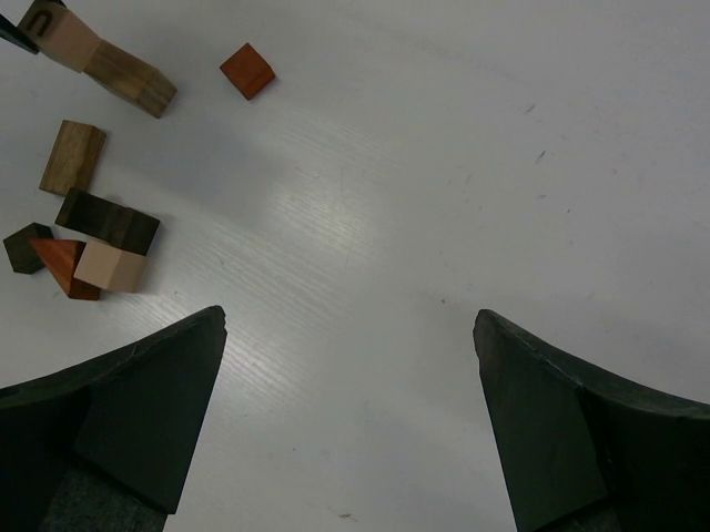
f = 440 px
- Tell me how wide the reddish-brown cube @ (247, 71) is.
- Maybe 32 millimeters.
